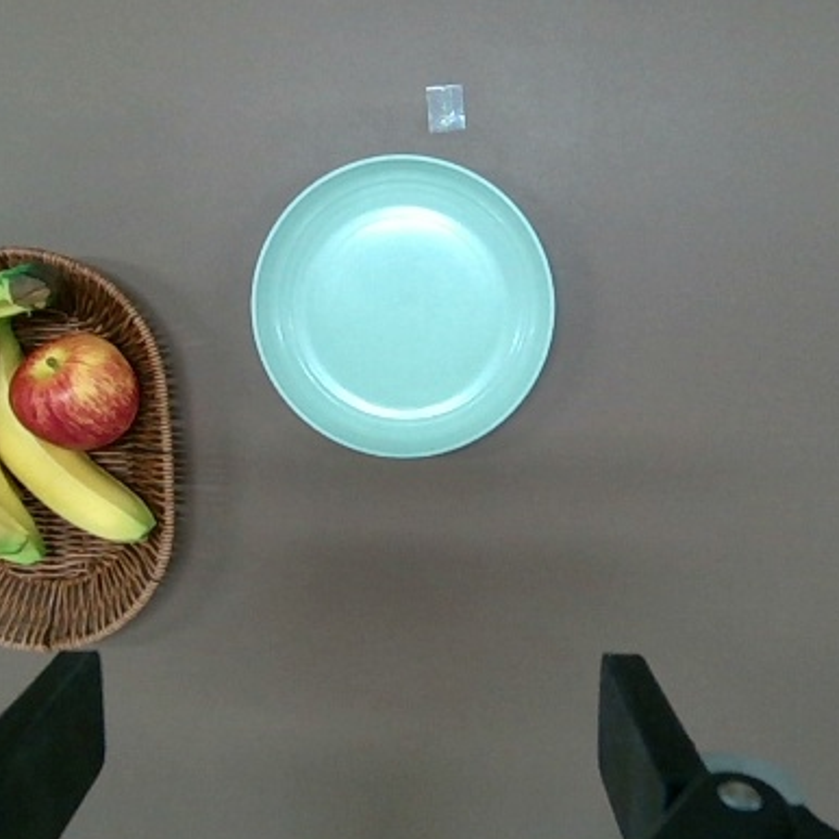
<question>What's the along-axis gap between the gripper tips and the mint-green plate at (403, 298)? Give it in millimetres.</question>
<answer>Approximately 408 millimetres</answer>
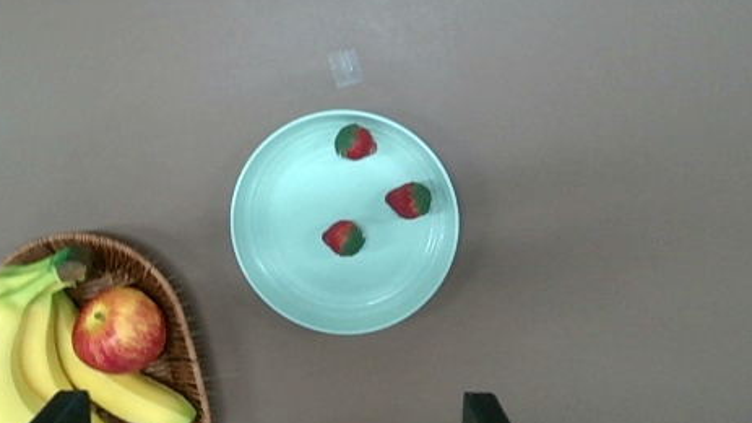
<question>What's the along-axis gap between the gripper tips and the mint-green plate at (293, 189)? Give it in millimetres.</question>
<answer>Approximately 401 millimetres</answer>
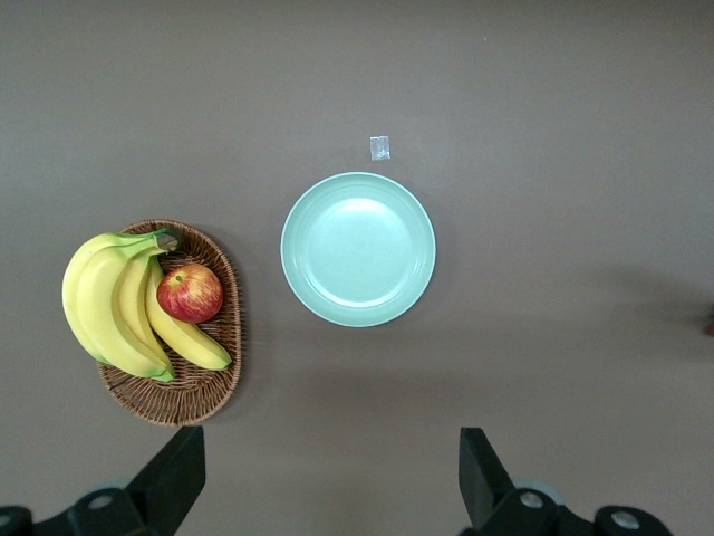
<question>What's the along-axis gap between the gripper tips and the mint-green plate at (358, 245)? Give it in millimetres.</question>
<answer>Approximately 410 millimetres</answer>
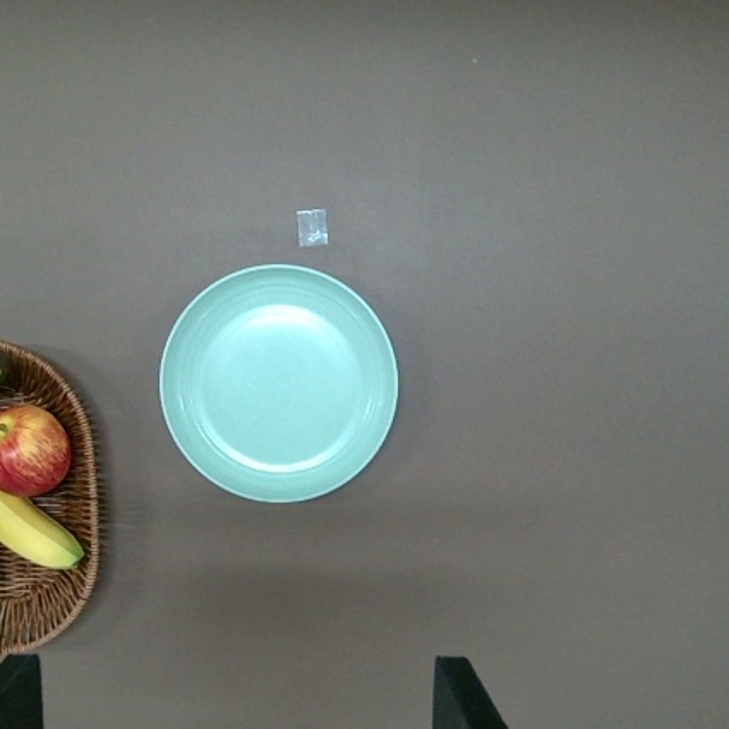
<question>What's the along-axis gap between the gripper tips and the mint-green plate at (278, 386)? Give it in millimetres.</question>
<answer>Approximately 410 millimetres</answer>
